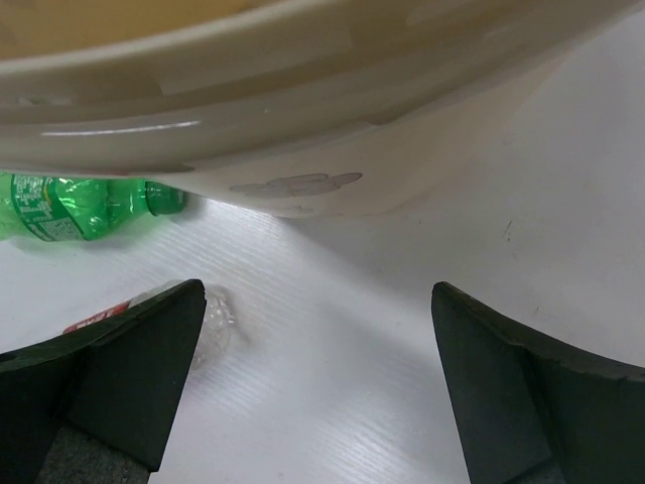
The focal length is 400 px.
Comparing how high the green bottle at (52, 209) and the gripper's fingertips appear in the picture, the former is higher.
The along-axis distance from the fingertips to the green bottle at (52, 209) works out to 9.1 centimetres.
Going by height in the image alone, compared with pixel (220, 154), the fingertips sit lower.
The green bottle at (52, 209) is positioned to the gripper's left.
